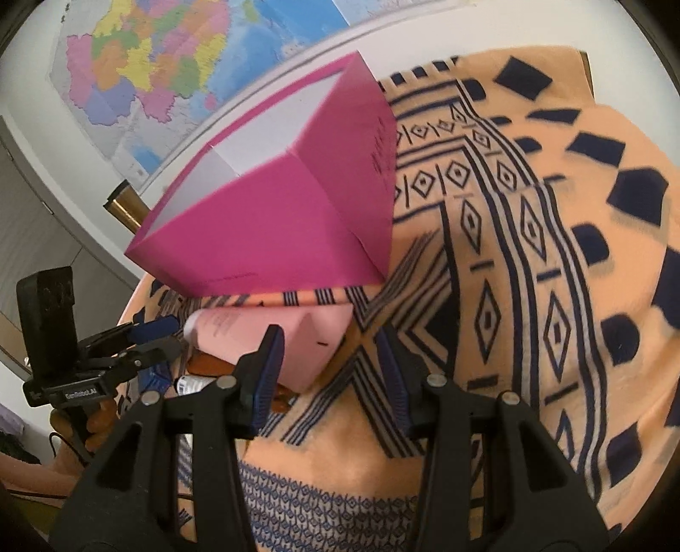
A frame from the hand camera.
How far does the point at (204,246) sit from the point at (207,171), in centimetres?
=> 26.4
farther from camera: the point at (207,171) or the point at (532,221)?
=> point at (207,171)
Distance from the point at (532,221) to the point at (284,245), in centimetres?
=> 16.0
